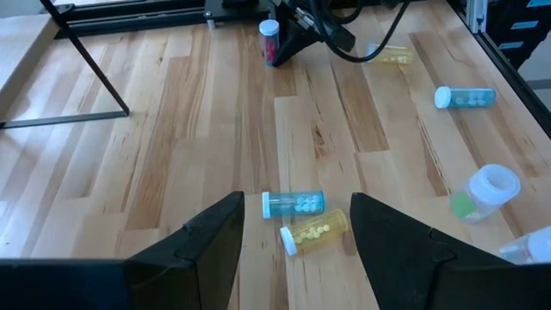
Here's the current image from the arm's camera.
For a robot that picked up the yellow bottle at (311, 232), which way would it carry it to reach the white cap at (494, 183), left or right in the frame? Right.
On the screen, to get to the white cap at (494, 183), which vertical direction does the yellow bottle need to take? Up.
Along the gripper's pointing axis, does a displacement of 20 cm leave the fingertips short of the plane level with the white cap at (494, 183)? Nope.
